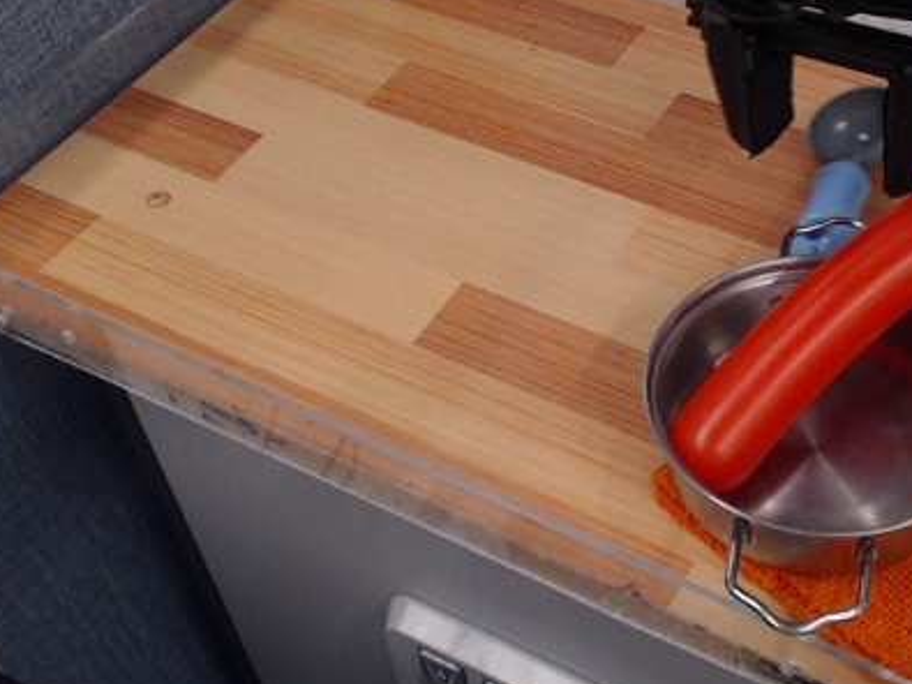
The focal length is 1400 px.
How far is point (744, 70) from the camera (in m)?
0.43
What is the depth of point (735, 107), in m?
0.44
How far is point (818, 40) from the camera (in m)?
0.42
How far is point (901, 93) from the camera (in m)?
0.40
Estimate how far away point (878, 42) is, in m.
0.41
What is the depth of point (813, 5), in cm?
39.8
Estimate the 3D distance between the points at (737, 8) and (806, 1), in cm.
3.0
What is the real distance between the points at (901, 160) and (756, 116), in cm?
5.3
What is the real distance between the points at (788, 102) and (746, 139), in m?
0.02
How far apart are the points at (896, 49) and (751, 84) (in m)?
0.05
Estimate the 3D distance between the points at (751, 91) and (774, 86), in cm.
1.5
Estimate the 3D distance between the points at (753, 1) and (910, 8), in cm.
5.8
